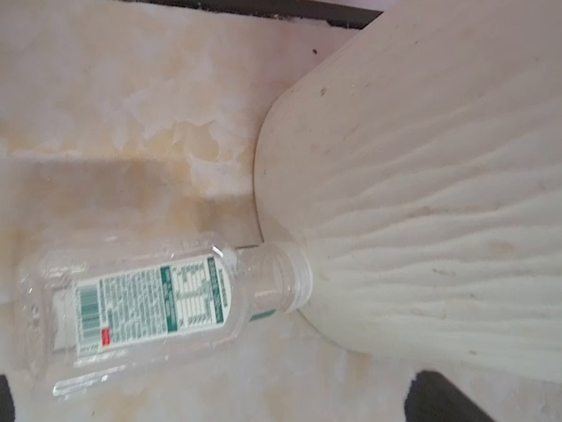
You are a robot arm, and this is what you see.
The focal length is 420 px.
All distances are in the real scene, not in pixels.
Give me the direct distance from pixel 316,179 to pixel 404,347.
Straight line: 0.106 meters.

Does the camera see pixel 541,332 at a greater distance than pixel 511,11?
Yes

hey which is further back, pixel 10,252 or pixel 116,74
Pixel 116,74 is farther.

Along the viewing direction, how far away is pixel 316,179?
0.260 meters from the camera.

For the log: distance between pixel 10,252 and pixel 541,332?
It's about 0.246 meters.

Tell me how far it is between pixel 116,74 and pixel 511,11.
About 0.211 meters apart.

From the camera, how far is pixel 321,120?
Roughly 0.261 meters.

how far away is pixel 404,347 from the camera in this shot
Looks like 0.274 meters.

